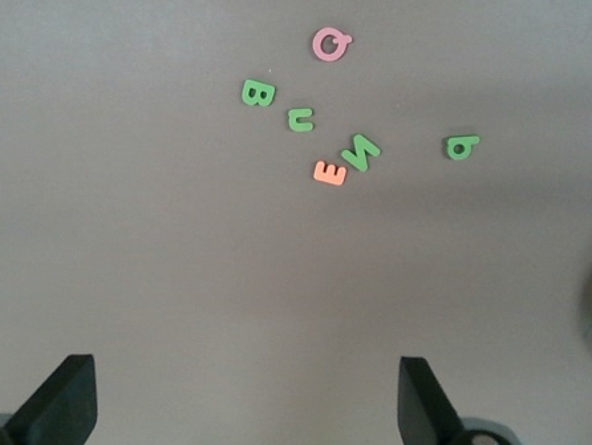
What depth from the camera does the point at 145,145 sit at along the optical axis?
0.54m

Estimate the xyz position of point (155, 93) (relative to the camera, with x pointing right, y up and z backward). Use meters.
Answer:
(-0.147, 0.135, -0.527)

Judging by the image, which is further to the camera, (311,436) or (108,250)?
(311,436)

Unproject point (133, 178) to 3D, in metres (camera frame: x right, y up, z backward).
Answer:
(-0.178, 0.048, -0.556)

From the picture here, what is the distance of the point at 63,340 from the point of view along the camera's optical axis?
62.1 centimetres

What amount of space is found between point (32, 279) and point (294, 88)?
376 millimetres

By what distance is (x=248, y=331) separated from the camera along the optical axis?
61.3 centimetres

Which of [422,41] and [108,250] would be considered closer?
[422,41]

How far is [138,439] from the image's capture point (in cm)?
66.5

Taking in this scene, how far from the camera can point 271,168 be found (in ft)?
1.81

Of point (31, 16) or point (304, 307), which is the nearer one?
point (31, 16)

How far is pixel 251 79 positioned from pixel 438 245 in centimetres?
27.2

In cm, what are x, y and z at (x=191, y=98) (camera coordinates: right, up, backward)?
(-10.9, 12.9, -52.8)

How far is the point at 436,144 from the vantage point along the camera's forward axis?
0.54 meters

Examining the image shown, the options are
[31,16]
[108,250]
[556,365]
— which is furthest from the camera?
[556,365]

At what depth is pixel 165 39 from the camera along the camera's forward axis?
50.9 centimetres

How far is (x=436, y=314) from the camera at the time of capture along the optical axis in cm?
60.4

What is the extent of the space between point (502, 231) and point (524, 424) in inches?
10.01

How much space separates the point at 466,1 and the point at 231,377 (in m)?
0.49

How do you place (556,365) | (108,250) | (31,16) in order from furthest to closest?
(556,365)
(108,250)
(31,16)

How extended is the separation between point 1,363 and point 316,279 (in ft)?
1.33

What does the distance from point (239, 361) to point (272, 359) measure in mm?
40

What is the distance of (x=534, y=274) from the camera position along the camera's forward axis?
58.6cm
